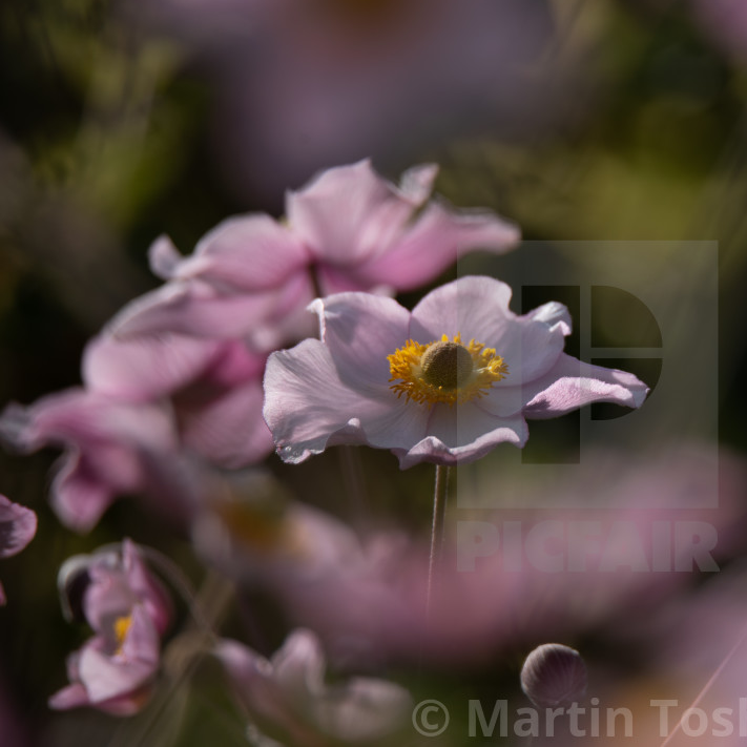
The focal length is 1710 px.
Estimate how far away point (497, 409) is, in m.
0.253
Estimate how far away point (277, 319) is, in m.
0.303
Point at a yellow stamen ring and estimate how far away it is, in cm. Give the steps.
Position in the image: (443, 371)
Opposite edges: (391, 373), (506, 367)
Size in pixels = sqrt((506 - 391)^2 + (373 - 367)^2) = 115 px
True size ≈ 1.8 cm
Depth = focal length * true size / size in pixels = 1710 * 1.8 / 115 = 26.8 cm
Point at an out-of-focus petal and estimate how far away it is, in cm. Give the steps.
Position in the image: (213, 308)
Opposite edges: (107, 327), (312, 296)
Size in pixels = sqrt((312 - 107)^2 + (327 - 296)^2) = 207 px
True size ≈ 3.5 cm
Depth = focal length * true size / size in pixels = 1710 * 3.5 / 207 = 28.9 cm
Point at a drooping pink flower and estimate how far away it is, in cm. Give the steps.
Position in the image: (312, 255)
Opposite edges: (110, 326), (517, 227)
Size in pixels = sqrt((517 - 110)^2 + (326 - 227)^2) = 419 px
True size ≈ 7.1 cm
Depth = focal length * true size / size in pixels = 1710 * 7.1 / 419 = 29.0 cm
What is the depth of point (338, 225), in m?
0.290
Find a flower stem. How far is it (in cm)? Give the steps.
Position in the image: (435, 530)
Opposite edges: (427, 619), (442, 465)
Size in pixels = sqrt((442 - 427)^2 + (619 - 465)^2) = 155 px
True size ≈ 2.3 cm
Depth = focal length * true size / size in pixels = 1710 * 2.3 / 155 = 25.4 cm
